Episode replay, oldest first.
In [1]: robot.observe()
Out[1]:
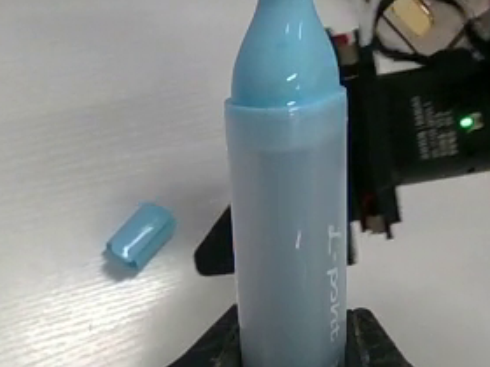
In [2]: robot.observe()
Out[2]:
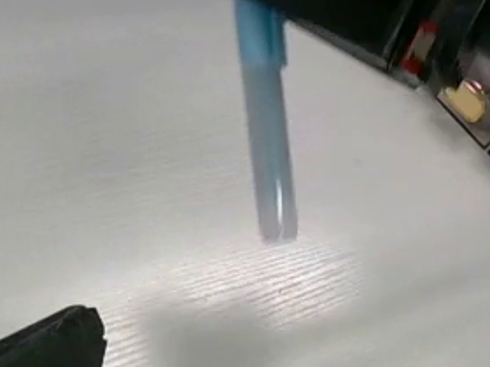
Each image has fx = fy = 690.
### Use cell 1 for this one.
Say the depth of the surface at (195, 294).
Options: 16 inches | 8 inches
16 inches

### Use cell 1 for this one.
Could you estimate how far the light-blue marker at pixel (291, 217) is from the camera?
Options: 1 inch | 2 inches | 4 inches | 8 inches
4 inches

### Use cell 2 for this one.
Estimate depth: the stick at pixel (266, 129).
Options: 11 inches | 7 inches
11 inches

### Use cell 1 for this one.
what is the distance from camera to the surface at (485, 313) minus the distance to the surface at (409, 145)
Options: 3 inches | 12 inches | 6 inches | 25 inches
6 inches

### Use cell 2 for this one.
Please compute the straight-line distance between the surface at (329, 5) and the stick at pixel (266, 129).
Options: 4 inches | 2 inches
2 inches

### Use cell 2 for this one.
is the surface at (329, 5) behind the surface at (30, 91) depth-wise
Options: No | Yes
No

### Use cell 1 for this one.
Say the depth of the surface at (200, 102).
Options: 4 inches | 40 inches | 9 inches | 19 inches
19 inches

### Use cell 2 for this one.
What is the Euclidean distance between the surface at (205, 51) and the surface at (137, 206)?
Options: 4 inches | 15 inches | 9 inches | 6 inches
6 inches

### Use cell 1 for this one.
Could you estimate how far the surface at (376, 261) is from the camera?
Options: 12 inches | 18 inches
18 inches

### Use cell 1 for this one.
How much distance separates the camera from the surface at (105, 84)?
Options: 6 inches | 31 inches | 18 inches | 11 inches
18 inches

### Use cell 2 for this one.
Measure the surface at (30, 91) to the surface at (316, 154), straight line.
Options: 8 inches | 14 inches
8 inches

